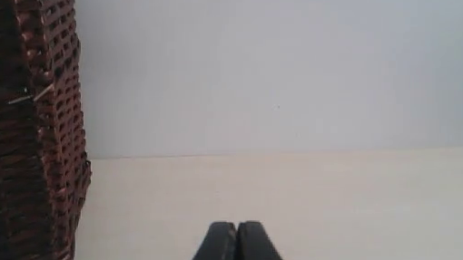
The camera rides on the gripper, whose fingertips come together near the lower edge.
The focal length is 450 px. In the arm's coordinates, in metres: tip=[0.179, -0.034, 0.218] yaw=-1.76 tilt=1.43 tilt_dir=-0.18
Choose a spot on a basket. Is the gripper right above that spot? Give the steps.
Basket: at (19, 170)
Where the gripper would land: below the picture
Offset right in the picture ≈ -0.195 m
Offset up in the picture ≈ 0.250 m
Picture right, in the arm's axes = (cos(yaw), sin(yaw)) = (cos(-1.76), sin(-1.76)) = (-0.188, -0.982)
Picture up, in the arm's axes = (-sin(yaw), cos(yaw)) = (0.982, -0.188)
Move = offset right × picture right + offset up × picture up = -0.195 × (-0.188, -0.982) + 0.250 × (0.982, -0.188) = (0.282, 0.144) m
New position = tip + move = (0.179, -0.034) + (0.282, 0.144) = (0.461, 0.110) m
Length of the move = √(0.282² + 0.144²) = 0.317 m
Lined up (within 0.02 m)? 0.317 ≥ 0.02, so no
